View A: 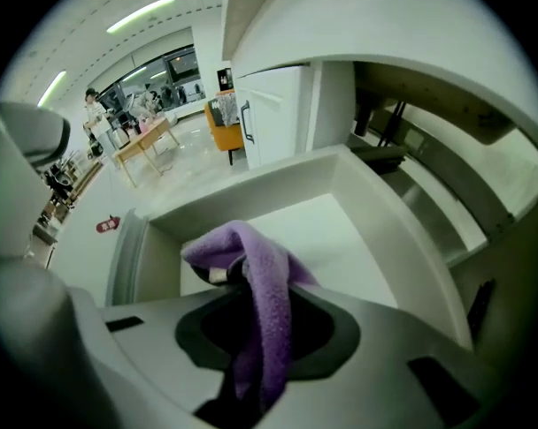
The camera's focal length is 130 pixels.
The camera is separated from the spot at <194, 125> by 2213 millimetres.
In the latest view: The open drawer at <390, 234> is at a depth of 76 millimetres.
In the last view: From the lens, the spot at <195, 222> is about 131 millimetres away.
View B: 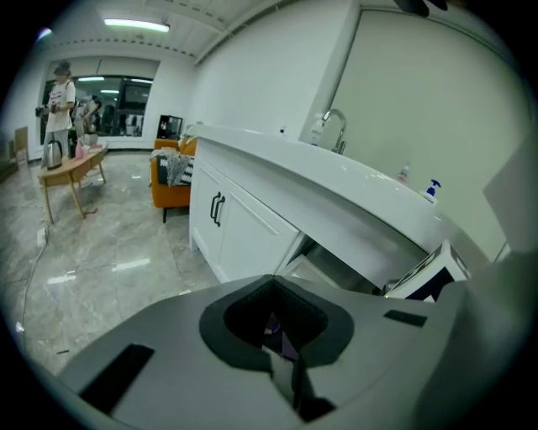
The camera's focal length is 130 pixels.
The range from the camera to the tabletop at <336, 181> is 148 millimetres.
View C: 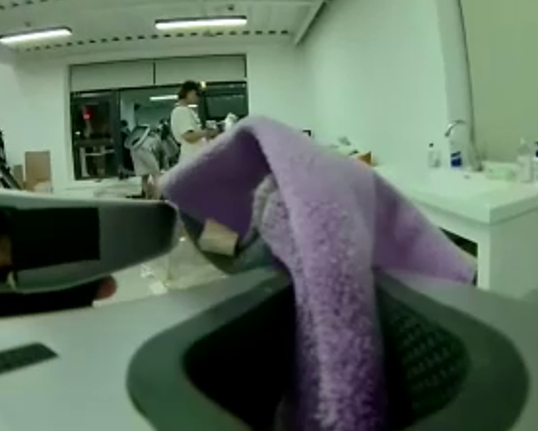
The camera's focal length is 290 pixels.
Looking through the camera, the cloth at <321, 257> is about 90 millimetres away.
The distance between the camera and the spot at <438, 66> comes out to 1328 millimetres.
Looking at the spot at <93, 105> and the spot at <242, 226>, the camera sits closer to the spot at <242, 226>.
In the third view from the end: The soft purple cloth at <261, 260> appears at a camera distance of 80 millimetres.
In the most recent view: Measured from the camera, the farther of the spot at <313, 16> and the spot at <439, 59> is the spot at <313, 16>.
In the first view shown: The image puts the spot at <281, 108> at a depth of 122 millimetres.
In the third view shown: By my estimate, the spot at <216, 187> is 144 millimetres from the camera.
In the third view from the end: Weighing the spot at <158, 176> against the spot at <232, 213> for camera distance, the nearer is the spot at <232, 213>.
